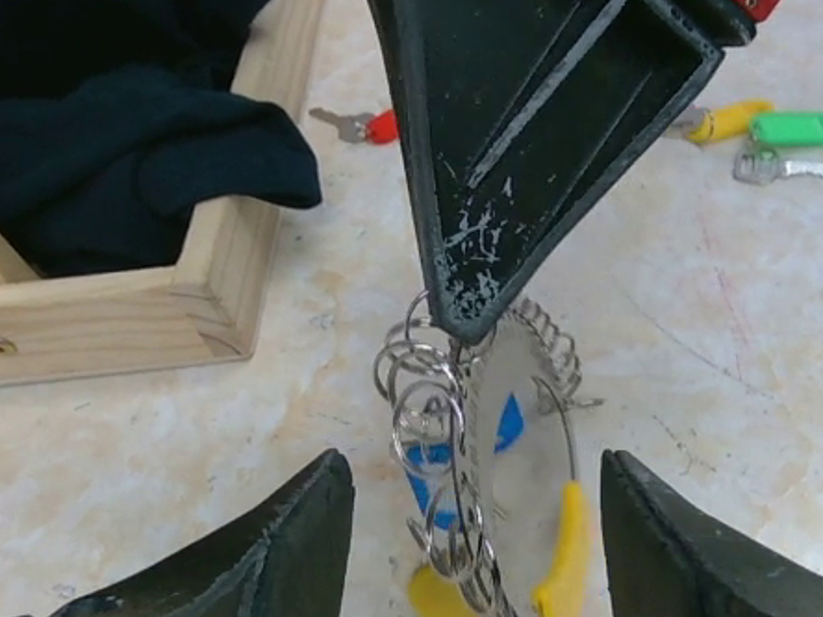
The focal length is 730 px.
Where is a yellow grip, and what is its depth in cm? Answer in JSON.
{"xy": [729, 121], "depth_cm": 37.5}
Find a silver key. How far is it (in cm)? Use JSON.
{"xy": [757, 163], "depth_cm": 35.6}
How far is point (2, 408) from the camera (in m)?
0.339
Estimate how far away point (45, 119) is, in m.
0.333
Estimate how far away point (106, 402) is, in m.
0.332
